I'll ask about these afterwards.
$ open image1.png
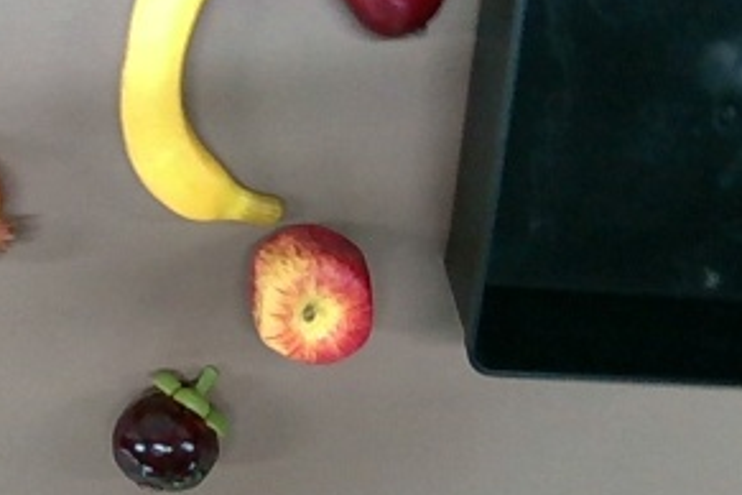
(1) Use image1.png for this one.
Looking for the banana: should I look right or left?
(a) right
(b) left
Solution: b
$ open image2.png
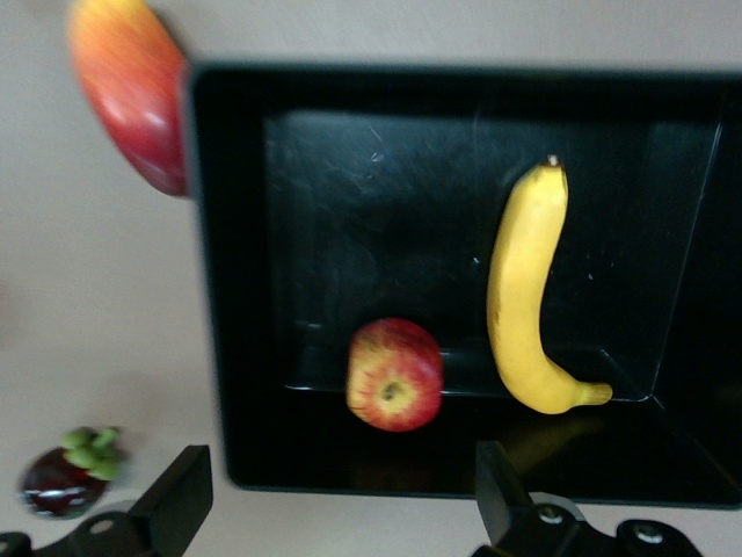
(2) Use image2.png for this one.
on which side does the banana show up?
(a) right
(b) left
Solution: a
